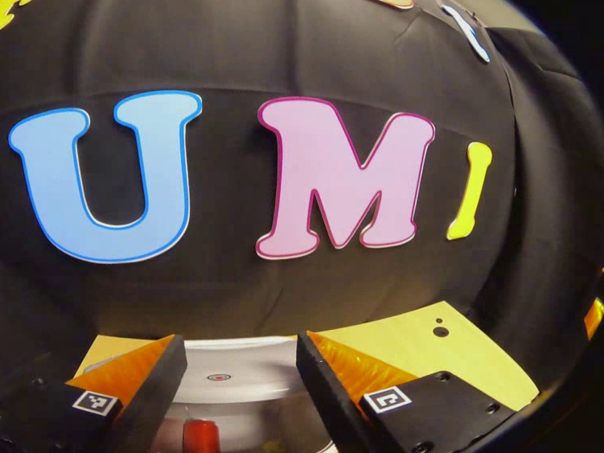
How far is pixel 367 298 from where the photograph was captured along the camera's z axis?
2.113ft

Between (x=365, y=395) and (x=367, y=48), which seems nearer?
(x=365, y=395)

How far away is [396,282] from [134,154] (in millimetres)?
673

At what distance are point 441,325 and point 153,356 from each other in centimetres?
88.4

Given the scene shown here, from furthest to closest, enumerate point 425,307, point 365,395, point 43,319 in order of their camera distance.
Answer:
point 425,307 > point 43,319 > point 365,395

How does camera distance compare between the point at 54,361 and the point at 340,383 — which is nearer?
the point at 340,383

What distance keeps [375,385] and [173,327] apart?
0.558 metres

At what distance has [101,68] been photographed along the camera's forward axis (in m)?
0.223

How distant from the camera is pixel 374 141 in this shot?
0.426 meters

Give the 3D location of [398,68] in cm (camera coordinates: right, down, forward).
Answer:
(21.2, -33.7, 38.7)

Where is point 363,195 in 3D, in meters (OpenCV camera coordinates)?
(0.117, -0.063, 0.466)

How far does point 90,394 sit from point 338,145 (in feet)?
1.452

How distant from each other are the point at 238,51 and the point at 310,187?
0.277m

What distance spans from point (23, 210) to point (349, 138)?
23.39 inches

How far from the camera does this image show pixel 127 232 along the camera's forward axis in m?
0.343

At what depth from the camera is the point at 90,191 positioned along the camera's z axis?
29.2 cm

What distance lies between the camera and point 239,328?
22.21 inches

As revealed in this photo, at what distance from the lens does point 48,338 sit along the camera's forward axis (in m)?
0.363

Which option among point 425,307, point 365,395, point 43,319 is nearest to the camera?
point 365,395

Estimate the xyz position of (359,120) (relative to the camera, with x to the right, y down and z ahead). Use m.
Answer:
(0.108, -0.202, 0.402)

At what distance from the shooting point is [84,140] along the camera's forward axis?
258 millimetres

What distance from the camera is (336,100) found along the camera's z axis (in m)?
0.376

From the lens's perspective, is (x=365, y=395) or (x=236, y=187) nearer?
(x=365, y=395)
